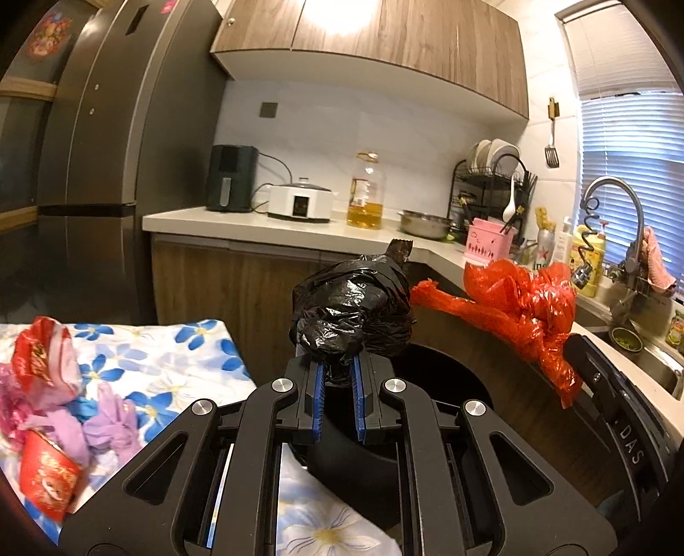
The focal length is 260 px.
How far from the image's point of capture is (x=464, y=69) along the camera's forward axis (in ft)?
2.604

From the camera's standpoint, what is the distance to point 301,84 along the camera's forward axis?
108.7 centimetres

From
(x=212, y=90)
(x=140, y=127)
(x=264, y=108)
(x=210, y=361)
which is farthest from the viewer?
(x=264, y=108)

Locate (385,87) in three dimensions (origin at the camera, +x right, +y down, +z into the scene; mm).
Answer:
(231, -918, 1042)

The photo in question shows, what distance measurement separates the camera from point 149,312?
78.7cm

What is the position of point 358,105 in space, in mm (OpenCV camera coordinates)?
(101, -860, 1142)

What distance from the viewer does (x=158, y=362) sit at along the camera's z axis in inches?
12.65

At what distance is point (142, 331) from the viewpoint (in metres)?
0.382

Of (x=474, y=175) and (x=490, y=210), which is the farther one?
(x=474, y=175)

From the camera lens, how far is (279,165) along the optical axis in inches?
46.86

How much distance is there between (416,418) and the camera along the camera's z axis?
60 mm

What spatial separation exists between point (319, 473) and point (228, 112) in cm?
148.3

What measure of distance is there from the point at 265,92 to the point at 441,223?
3.646 feet

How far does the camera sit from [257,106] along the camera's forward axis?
1.103 meters

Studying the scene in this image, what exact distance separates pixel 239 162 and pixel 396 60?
79.7 centimetres

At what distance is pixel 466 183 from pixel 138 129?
1.495m

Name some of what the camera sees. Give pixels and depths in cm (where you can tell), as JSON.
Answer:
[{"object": "grey fridge", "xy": [124, 128]}, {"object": "black bin", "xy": [445, 377], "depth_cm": 33.9}, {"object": "pink utensil holder", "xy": [489, 244], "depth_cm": 71.9}, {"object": "steel bowl", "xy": [426, 223], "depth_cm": 110.0}, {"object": "red bag", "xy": [520, 302], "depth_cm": 14.0}, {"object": "floral cloth", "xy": [180, 355], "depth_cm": 35.7}]

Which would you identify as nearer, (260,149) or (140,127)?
(140,127)
